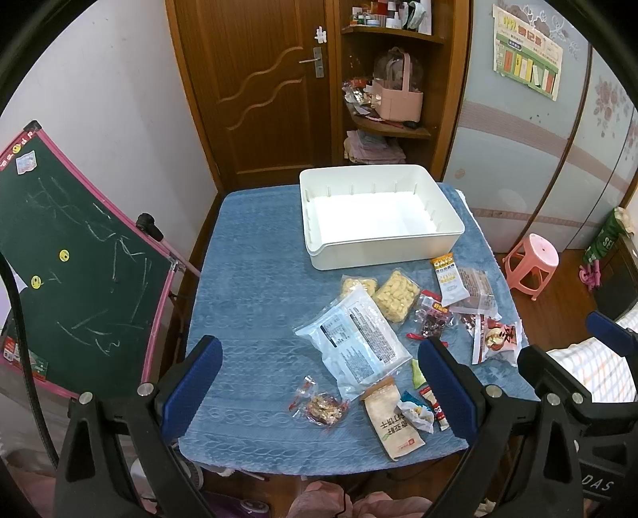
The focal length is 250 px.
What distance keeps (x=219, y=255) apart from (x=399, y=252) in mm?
384

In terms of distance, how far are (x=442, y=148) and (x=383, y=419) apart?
911 millimetres

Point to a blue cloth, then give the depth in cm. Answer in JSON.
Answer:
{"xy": [247, 279], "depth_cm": 47.9}

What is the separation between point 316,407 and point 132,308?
545 millimetres

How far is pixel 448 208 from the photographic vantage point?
46.2 cm

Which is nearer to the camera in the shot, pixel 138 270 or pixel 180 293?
pixel 138 270

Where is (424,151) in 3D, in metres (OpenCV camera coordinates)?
(0.453, -0.497, 0.875)

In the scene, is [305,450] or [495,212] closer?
[305,450]

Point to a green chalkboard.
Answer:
[76,271]

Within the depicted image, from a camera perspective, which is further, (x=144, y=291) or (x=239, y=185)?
(x=239, y=185)

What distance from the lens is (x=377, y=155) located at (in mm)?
1110

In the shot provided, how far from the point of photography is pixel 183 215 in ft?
4.030

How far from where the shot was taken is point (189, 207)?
4.252ft

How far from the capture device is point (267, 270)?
489 mm

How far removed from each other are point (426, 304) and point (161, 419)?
41.1 cm

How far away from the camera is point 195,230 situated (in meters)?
1.384

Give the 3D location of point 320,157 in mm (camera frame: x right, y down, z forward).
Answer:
(21, -741, 1510)

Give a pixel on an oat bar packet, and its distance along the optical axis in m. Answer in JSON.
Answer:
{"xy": [449, 279], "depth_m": 0.397}

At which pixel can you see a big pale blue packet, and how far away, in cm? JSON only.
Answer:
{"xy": [355, 339], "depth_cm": 35.3}

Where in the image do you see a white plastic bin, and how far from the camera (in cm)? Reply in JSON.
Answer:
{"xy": [383, 247], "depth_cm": 42.7}

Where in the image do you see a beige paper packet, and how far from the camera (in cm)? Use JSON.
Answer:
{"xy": [389, 422], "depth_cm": 29.5}

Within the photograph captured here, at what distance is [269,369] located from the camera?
1.223 ft

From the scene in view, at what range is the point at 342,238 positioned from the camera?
528 mm
